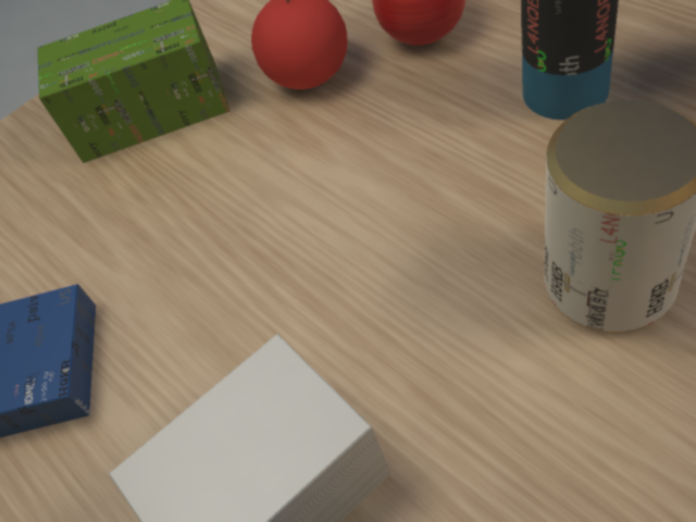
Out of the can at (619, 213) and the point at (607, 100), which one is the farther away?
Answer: The point at (607, 100)
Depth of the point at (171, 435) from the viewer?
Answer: Roughly 365 mm
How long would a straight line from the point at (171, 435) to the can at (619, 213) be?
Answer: Roughly 236 mm
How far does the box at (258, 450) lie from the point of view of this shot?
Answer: Roughly 351 mm
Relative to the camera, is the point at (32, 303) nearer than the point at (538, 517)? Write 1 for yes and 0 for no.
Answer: 0
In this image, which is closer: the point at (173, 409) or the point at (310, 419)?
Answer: The point at (310, 419)
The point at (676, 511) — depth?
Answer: Roughly 356 mm
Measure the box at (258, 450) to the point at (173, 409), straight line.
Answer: Roughly 111 mm
